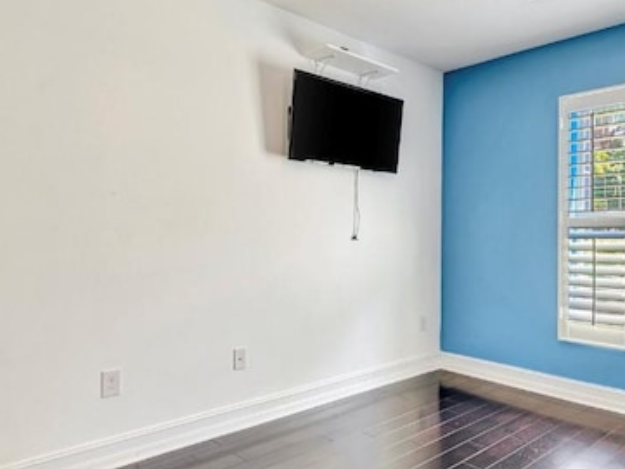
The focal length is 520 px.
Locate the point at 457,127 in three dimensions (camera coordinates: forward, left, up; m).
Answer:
(4.15, -1.22, 0.89)

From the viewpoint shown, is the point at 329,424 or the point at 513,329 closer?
the point at 329,424

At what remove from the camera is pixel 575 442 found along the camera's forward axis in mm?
2628

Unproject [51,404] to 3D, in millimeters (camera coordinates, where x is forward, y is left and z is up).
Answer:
(2575, 1131, -758)

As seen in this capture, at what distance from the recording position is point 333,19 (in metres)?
3.38

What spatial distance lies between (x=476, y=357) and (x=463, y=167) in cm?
154

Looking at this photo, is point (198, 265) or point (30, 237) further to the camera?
point (198, 265)

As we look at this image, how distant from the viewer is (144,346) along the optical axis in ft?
9.29

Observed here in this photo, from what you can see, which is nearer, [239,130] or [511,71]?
[239,130]

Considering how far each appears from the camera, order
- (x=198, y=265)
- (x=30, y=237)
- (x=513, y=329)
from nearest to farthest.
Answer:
(x=30, y=237) → (x=198, y=265) → (x=513, y=329)

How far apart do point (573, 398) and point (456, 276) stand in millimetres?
1315

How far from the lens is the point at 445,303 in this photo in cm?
426

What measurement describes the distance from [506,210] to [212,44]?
2.32m

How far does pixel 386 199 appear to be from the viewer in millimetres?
3871

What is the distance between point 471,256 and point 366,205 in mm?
1023

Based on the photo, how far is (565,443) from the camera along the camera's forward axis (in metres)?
2.62

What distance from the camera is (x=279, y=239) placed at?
3.31 m

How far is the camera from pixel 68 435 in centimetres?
262

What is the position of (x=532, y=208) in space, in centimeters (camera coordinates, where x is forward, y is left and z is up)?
(361, -163, 19)

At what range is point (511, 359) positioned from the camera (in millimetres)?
3724

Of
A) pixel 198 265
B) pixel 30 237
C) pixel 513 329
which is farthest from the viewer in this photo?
pixel 513 329

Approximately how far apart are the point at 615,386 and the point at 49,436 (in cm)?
314

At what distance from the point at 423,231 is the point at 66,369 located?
2604 millimetres
